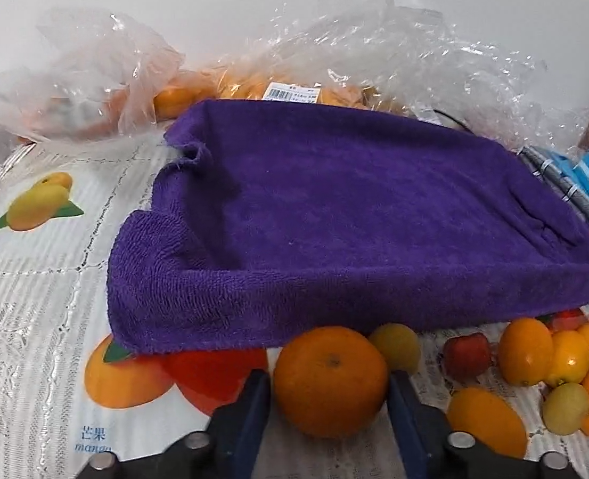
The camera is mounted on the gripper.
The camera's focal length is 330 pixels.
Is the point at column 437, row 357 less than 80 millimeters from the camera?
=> No.
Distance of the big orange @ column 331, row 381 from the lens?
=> 97 millimeters.
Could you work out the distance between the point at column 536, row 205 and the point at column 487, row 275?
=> 195 millimeters.
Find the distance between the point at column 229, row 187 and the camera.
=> 214 millimeters.
